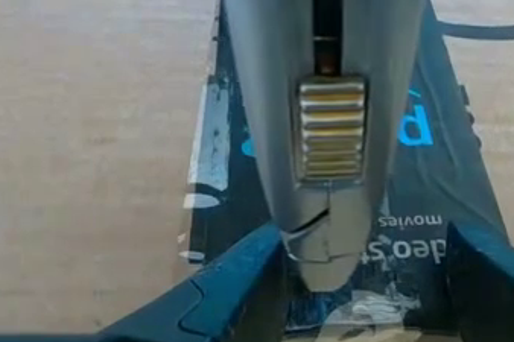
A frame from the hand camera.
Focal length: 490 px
From the camera's view, which of right or left makes the statement 'the grey utility knife at x=327, y=69 lies to the ___ of the black tape strip at x=435, y=192' true?

left

If the right half of the photo were blacked out, could you still see the black tape strip at x=435, y=192?

no

